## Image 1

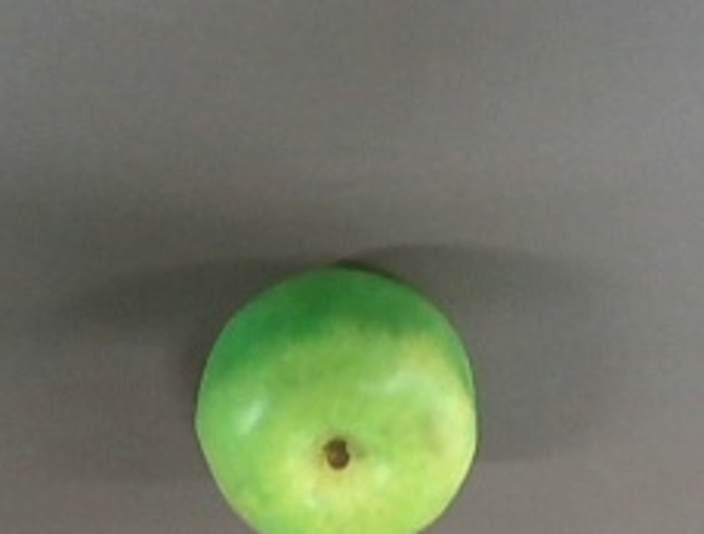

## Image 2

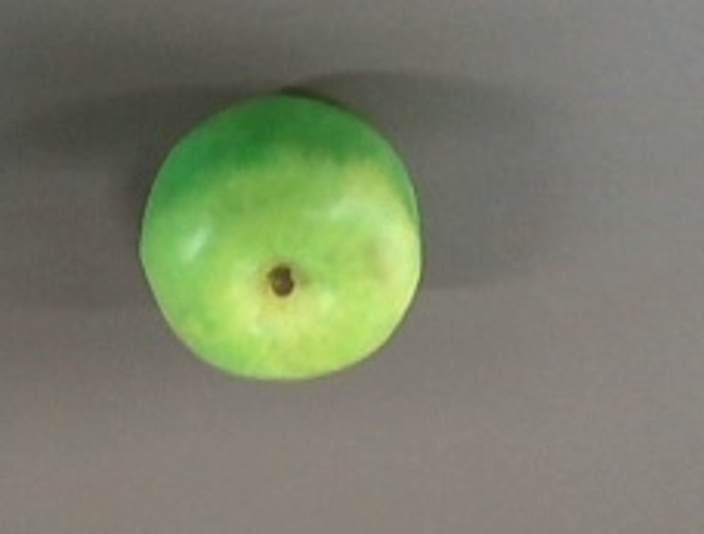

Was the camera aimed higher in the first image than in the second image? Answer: yes
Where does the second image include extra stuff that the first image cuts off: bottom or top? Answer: bottom
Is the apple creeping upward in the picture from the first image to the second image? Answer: yes
